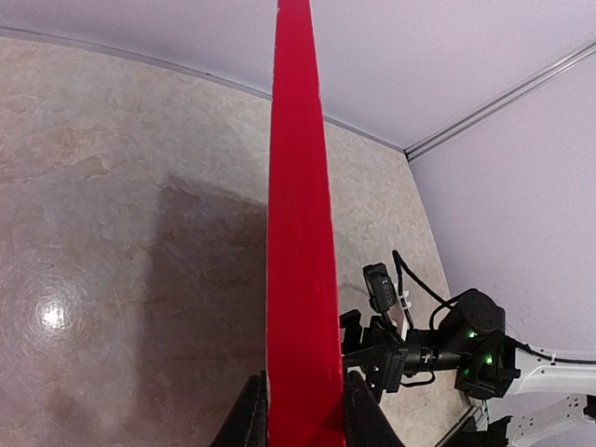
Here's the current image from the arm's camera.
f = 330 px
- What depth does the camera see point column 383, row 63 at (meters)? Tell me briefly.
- From where the picture was taken, point column 383, row 63 is about 0.570 meters away.
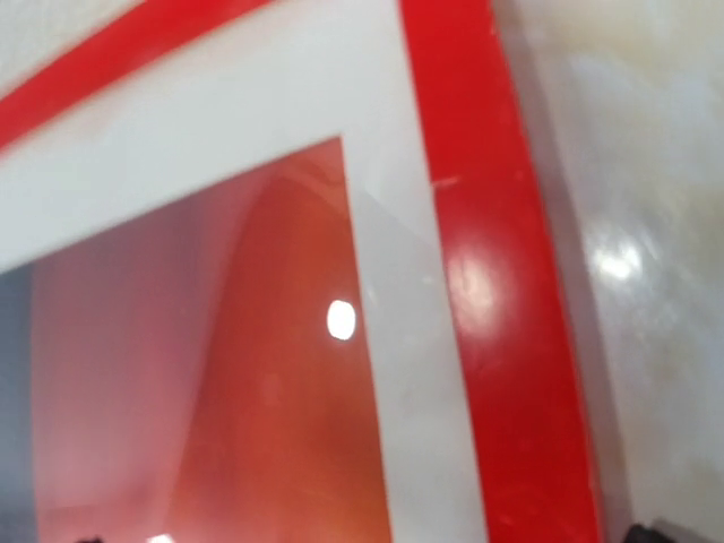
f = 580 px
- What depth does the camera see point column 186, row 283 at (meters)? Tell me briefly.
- From where the picture was taken, point column 186, row 283 is about 0.174 meters away.
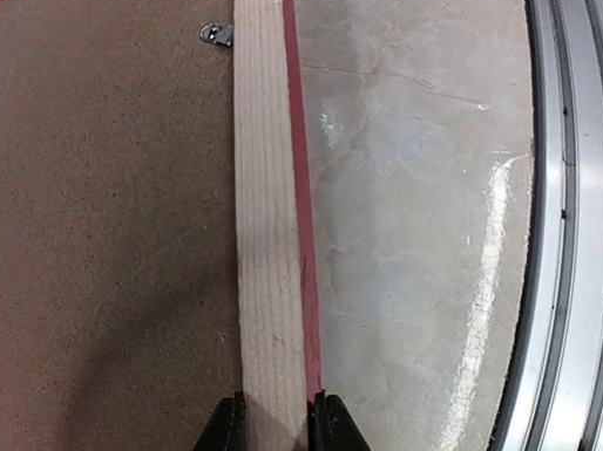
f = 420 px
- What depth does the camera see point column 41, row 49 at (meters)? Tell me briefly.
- From where the picture was taken, point column 41, row 49 is about 0.155 meters away.
